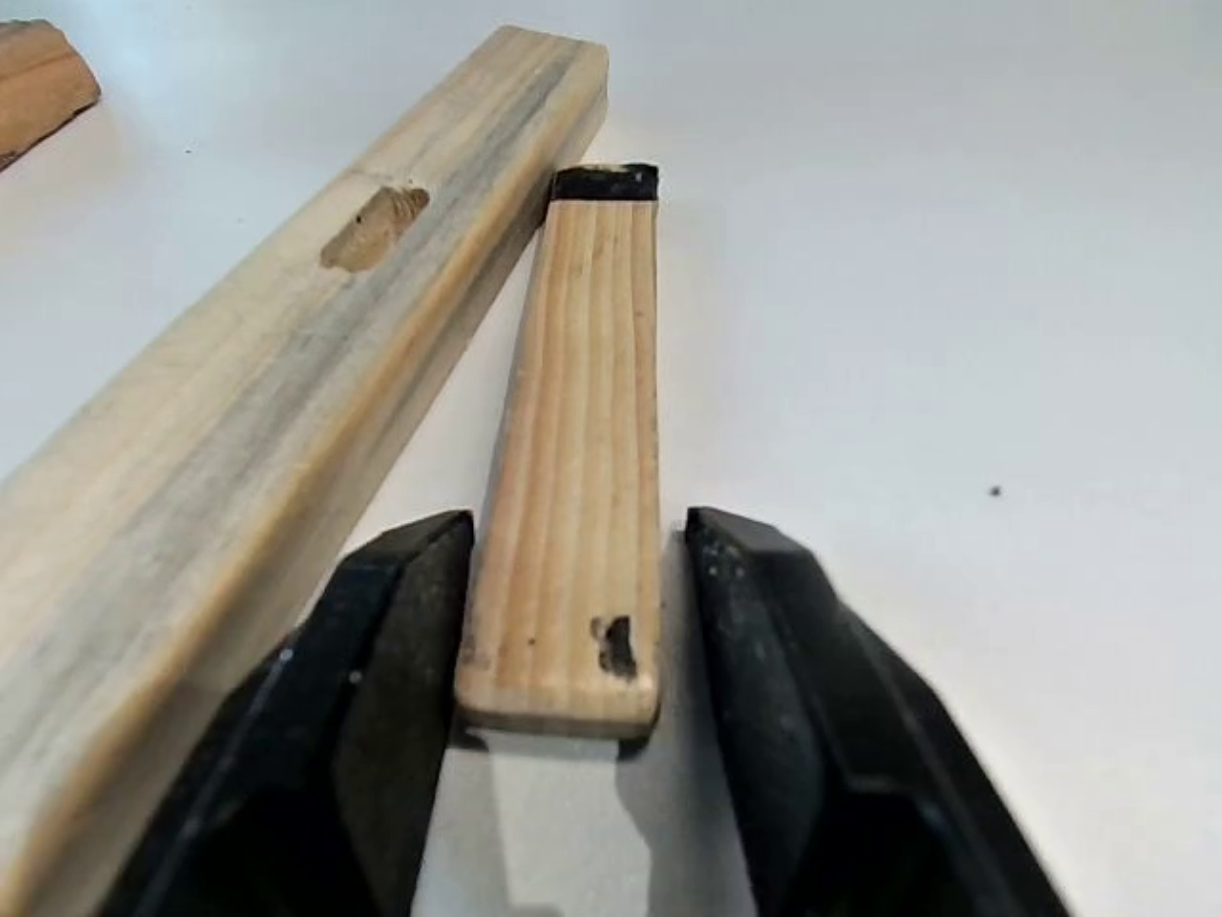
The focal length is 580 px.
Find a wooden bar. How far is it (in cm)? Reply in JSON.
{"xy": [176, 524], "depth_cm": 7.8}
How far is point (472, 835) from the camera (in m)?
0.080
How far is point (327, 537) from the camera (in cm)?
9.3
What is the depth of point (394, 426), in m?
0.108
